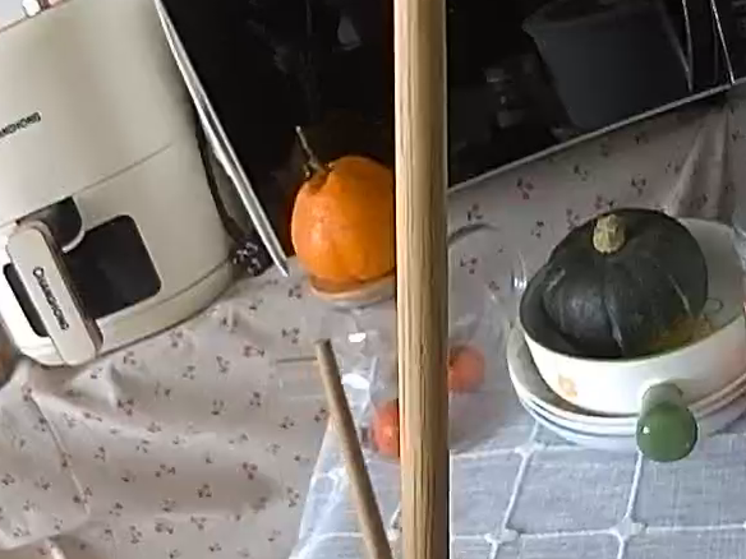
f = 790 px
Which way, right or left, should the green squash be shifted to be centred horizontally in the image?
left

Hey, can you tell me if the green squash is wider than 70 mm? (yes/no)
Yes.

